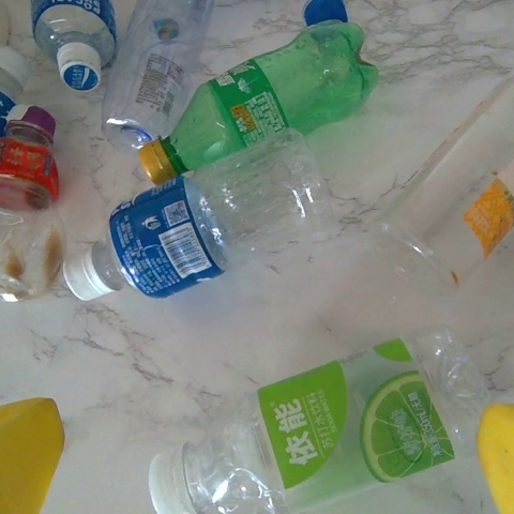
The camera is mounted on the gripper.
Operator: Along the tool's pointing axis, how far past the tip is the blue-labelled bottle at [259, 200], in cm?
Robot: 15.0
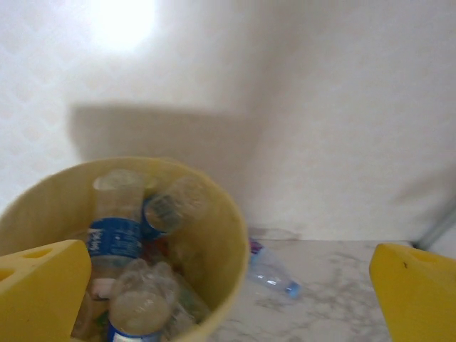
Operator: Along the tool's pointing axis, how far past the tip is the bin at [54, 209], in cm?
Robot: 20.5
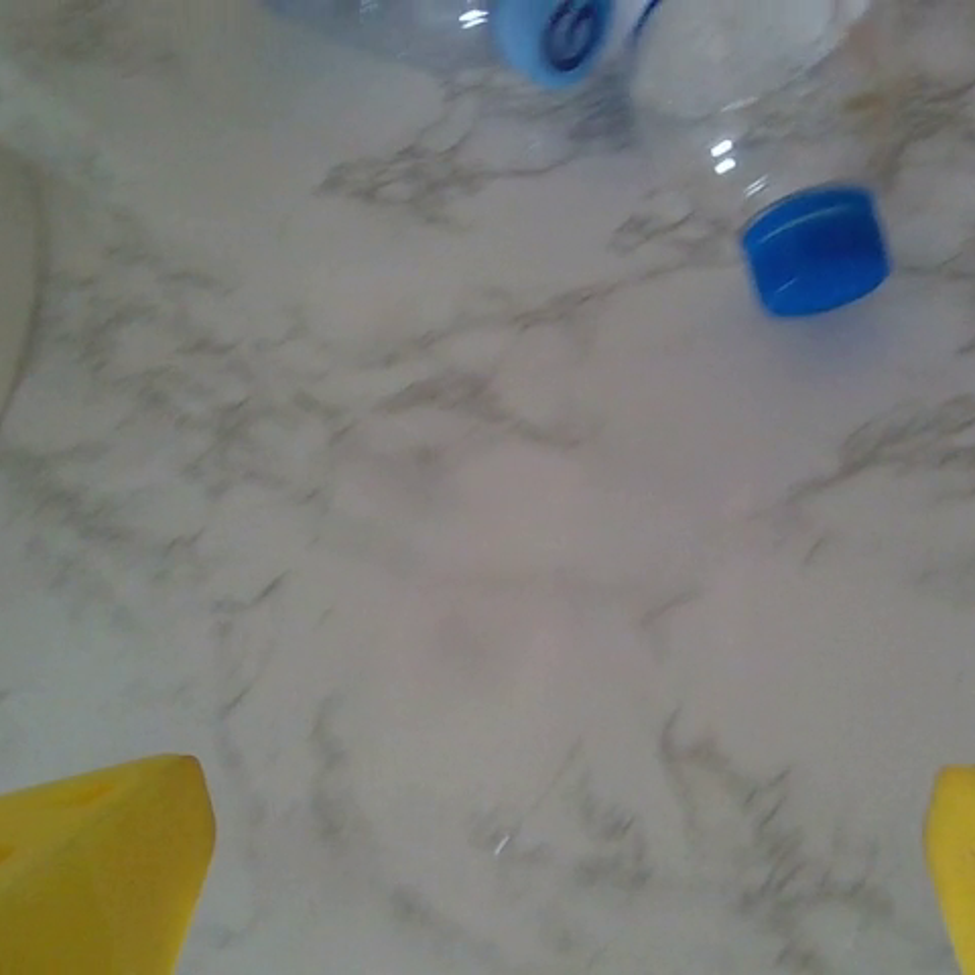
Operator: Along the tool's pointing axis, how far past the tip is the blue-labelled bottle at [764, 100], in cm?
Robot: 17.3
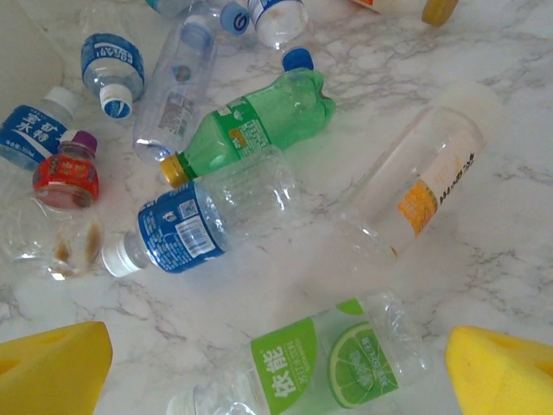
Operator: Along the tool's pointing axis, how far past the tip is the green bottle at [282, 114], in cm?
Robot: 22.1
